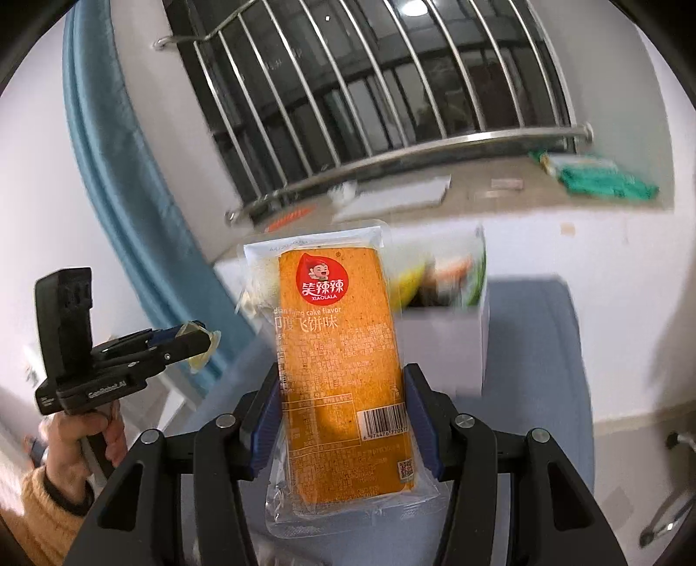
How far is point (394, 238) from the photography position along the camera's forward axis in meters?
0.436

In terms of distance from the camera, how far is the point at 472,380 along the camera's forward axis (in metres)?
0.248

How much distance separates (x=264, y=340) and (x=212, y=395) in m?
0.150

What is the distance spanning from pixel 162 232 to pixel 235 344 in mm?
408

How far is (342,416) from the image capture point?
0.101 meters

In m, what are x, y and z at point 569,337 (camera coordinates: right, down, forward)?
(0.295, 0.047, 0.254)

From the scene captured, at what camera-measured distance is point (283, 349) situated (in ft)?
0.362

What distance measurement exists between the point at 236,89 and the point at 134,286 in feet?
2.906

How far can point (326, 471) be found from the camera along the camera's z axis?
0.092 m

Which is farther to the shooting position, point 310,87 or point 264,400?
point 310,87

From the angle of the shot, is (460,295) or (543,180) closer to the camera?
(460,295)

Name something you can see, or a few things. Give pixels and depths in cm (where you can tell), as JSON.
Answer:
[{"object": "box", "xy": [447, 348], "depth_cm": 23.4}, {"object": "table", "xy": [544, 348], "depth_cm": 26.2}, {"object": "orange pack", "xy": [336, 361], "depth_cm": 11.0}, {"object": "round snack", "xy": [195, 364]}]

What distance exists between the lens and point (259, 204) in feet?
3.100

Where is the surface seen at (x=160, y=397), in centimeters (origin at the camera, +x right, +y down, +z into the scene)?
(-79.7, 42.2, 91.2)

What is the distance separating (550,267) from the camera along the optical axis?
35.5 centimetres

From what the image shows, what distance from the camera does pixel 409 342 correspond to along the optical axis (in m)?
0.250

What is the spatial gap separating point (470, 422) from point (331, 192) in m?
0.772

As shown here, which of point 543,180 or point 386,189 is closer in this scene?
point 543,180
